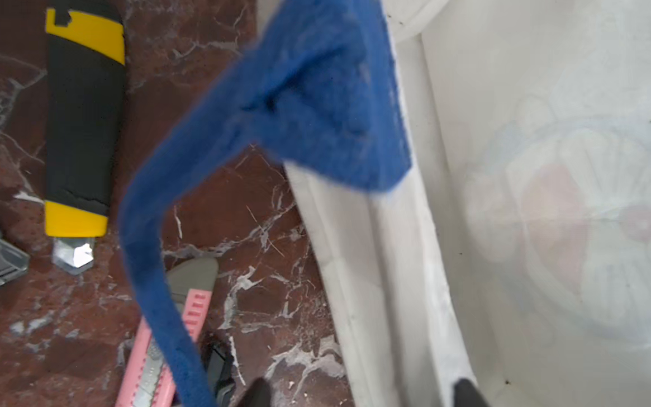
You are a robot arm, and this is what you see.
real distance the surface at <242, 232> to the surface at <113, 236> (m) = 0.077
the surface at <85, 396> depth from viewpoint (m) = 0.239
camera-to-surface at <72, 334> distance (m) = 0.239
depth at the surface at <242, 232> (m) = 0.277
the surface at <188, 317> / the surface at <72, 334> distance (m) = 0.062
